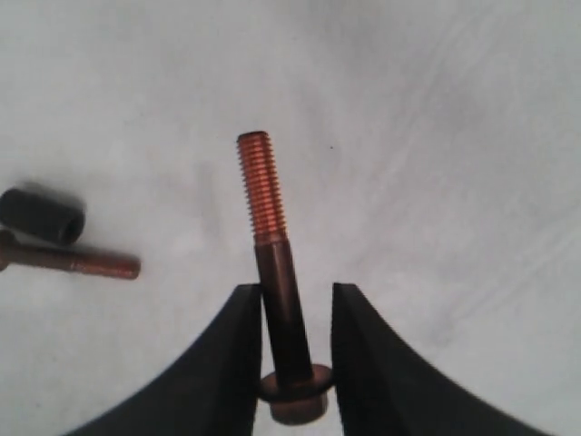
Operator: Depth reading at the bolt seen at (270, 236)?
Robot: 10.8 centimeters.
Operator: Along the viewing direction, how far away is the spot at pixel (441, 391)?
Robot: 7.0 centimeters.
Operator: What's the distance from my viewpoint to the spot at pixel (83, 235)?
Robot: 21.9 centimeters.
Operator: Measure how far the bolt seen at (270, 236) and the spot at pixel (77, 236) are from each other.
Robot: 14.2 centimeters.
Operator: what is distance of the spot at pixel (92, 204) to the camera
Robot: 21.7 centimeters.
